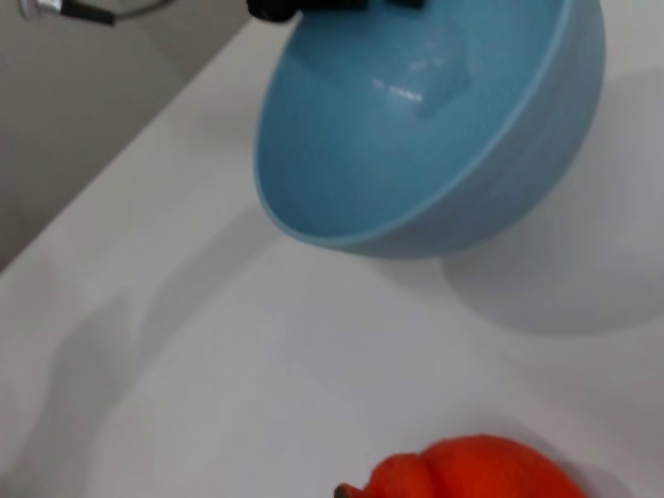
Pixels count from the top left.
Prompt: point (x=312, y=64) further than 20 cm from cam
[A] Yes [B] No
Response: [A]

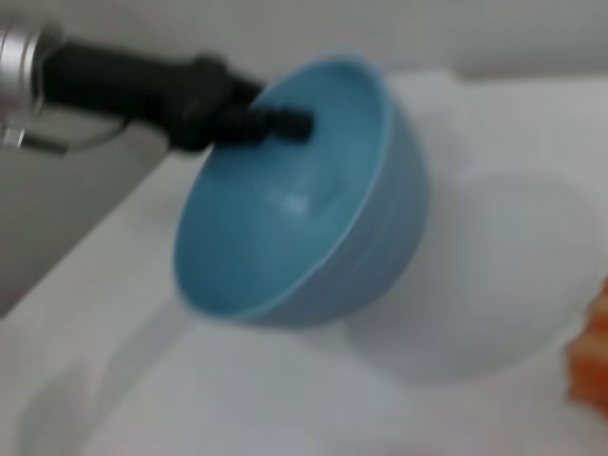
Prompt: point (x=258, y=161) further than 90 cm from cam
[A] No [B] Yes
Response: [A]

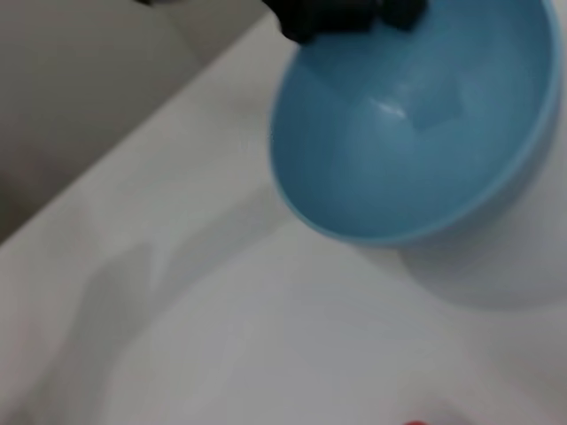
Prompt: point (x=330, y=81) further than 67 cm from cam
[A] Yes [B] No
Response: [B]

